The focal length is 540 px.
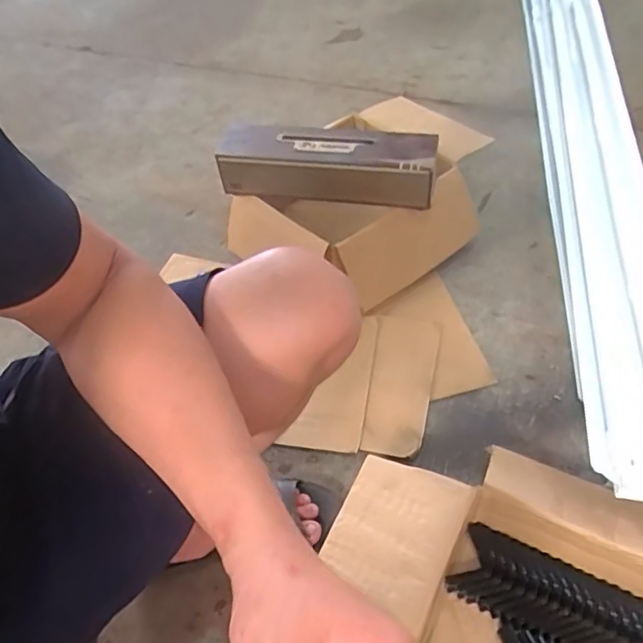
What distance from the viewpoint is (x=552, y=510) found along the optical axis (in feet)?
1.95

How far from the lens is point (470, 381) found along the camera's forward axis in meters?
0.85

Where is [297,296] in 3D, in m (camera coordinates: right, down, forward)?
(-0.019, -0.020, 0.427)

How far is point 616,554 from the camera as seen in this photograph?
0.57 meters

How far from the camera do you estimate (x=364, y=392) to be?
847 mm

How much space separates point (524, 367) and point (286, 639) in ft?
2.34

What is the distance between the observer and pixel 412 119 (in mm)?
1224

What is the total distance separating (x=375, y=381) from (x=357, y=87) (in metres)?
1.12

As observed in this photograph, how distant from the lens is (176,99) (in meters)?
1.73

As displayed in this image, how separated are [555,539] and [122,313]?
0.55 m

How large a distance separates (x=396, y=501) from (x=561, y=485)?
0.21 metres

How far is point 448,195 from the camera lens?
3.350 feet

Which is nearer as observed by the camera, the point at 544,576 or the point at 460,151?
the point at 544,576

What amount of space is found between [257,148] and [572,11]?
109.7cm

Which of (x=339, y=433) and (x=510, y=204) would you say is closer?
(x=339, y=433)

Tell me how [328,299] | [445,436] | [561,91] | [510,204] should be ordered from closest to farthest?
[328,299] < [445,436] < [510,204] < [561,91]

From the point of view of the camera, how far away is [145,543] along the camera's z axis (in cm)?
45.8

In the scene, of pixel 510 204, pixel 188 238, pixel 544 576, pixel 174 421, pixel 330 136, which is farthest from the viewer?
pixel 188 238

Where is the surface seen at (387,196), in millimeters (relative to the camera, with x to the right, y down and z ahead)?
(116, -219, 939)

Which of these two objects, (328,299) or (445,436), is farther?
(445,436)

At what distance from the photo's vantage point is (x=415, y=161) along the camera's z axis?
89.1 centimetres

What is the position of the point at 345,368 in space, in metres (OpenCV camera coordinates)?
(0.039, 0.076, 0.874)

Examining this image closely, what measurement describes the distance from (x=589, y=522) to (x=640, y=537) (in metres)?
0.05
